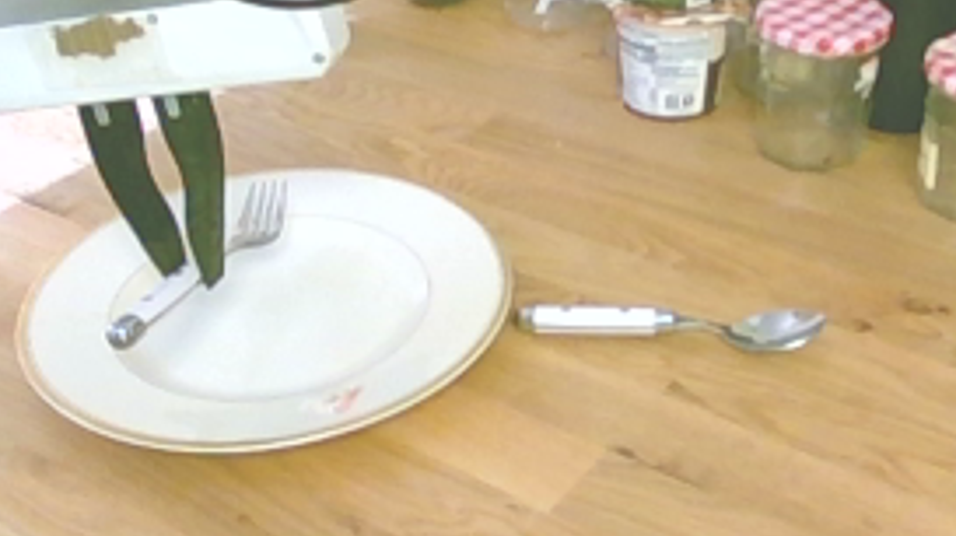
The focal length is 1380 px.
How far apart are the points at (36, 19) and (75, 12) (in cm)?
1.9
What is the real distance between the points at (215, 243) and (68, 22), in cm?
11.9
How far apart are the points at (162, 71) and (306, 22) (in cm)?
7.3
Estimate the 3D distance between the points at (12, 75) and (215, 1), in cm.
10.6
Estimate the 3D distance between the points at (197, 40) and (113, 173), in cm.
8.4
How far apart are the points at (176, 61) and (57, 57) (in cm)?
5.5
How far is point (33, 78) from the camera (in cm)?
62.7
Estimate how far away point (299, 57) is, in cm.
61.0
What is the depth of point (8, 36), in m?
0.62
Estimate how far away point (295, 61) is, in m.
0.61
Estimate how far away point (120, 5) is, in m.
0.61
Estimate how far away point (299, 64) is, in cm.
61.2
